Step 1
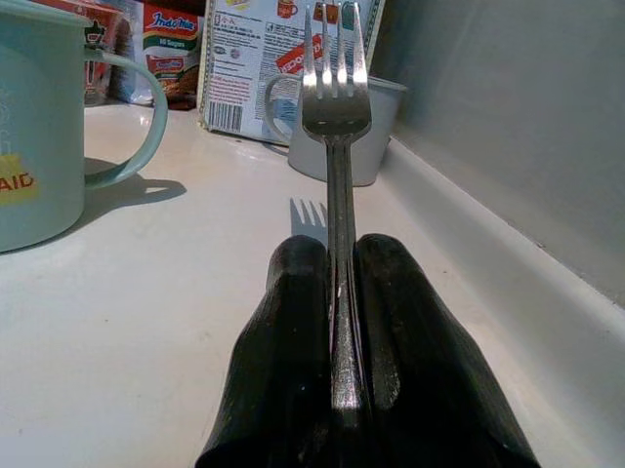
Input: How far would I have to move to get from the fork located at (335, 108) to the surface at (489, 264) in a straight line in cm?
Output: About 10.4 cm.
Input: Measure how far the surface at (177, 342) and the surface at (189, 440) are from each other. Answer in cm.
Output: About 3.4 cm.
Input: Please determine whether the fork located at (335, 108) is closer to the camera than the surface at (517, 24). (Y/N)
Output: Y.
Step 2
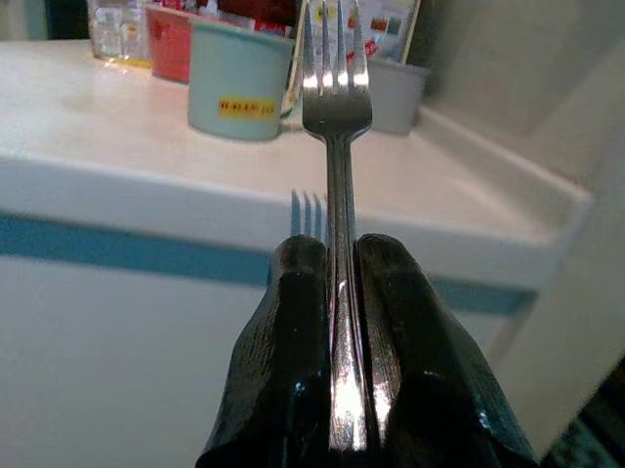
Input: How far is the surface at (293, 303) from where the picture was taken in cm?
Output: About 6.8 cm.
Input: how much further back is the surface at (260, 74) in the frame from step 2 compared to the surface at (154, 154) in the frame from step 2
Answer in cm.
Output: About 4.4 cm.
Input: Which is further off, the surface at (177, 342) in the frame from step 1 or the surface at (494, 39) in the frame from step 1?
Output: The surface at (494, 39) in the frame from step 1.
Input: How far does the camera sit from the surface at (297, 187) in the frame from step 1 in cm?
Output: About 28.1 cm.
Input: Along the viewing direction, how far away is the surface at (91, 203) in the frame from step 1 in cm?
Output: About 18.9 cm.
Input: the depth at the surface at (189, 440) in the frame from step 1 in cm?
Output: About 9.3 cm.
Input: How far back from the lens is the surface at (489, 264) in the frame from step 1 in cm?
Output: About 18.4 cm.
